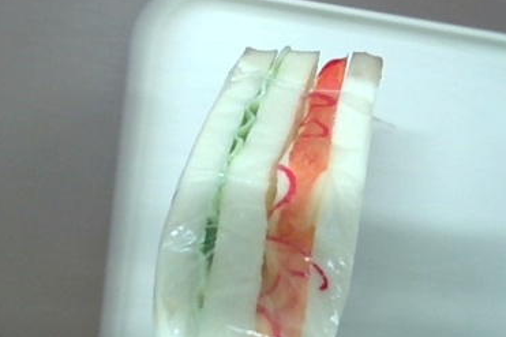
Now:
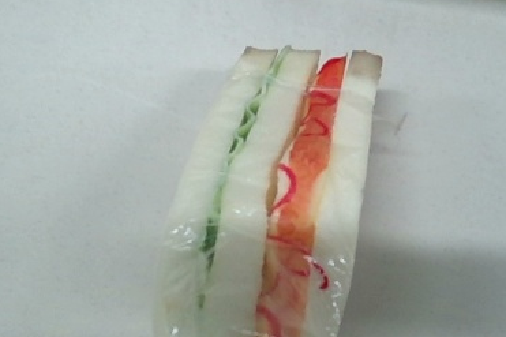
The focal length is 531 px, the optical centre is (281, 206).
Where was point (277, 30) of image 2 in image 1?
[482, 87]
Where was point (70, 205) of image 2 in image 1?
hidden
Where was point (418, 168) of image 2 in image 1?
out of view
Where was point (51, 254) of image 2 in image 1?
hidden
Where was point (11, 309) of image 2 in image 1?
hidden
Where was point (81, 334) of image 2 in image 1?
hidden
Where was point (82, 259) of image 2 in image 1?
hidden
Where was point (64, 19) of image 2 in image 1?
hidden
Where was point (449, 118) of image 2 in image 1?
out of view
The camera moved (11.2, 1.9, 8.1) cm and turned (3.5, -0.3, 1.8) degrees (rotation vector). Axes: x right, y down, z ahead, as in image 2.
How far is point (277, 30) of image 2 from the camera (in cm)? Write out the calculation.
Same point in image 1: (482, 87)
Lens distortion: small
With the camera's turn undone = (482, 87) rotated by (-3.5, 0.3, -1.8) degrees = (479, 114)
Disparity in x = 479 - 277 = 202 px
Pixels from centre = 479 - 281 = 198 px
Depth = (focal length * move right - pixels from centre * move ahead) / disparity = (531 * 11.2 - 198 * 8.1) / 202 = (5947.2 - 1603.8) / 202 = 4343.4 / 202 = 21.5 cm
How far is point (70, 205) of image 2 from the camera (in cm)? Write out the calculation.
Same point in image 1: hidden, so can't triangulate
Estimated depth ~ 21.9 cm
